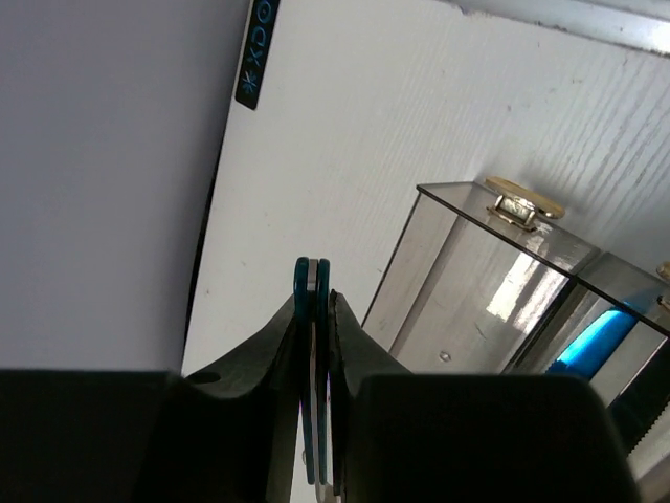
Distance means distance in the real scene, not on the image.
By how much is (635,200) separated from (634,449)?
128 millimetres

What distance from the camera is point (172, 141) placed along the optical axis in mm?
385

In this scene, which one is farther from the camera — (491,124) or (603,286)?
(491,124)

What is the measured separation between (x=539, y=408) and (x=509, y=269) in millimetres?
224

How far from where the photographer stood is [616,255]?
0.20 metres

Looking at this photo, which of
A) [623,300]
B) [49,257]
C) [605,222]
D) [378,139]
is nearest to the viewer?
[623,300]

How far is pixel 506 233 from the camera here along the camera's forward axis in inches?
7.01

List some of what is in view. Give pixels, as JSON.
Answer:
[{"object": "clear brownish plastic divided tray", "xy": [461, 263]}, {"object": "slim teal-handled utensil", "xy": [312, 275]}]

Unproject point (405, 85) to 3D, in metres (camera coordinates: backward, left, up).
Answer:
(-0.264, -0.045, 0.111)

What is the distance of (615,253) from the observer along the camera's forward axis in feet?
0.67

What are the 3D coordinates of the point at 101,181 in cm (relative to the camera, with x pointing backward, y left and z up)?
(-35.6, 20.5, 6.7)

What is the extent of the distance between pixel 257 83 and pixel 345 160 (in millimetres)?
120

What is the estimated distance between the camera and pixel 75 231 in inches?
14.32

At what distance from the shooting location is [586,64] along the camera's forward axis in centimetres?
19.9

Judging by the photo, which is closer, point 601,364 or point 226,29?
point 601,364

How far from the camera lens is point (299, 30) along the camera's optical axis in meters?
0.31

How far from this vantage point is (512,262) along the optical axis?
9.37 inches

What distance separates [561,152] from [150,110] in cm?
32.1
